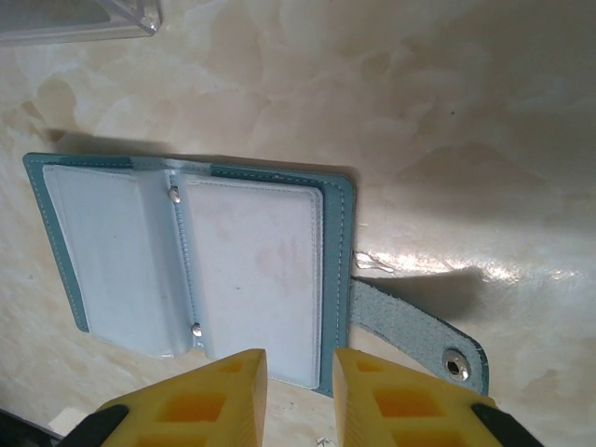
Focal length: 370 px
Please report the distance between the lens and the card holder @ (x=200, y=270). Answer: approx. 16.1 cm
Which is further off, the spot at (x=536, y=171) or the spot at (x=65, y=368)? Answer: the spot at (x=65, y=368)
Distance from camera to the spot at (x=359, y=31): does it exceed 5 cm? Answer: yes
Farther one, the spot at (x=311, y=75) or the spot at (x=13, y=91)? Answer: the spot at (x=13, y=91)
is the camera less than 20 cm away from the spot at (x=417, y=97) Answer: yes
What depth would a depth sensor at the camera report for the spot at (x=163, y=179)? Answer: approx. 15.1 cm
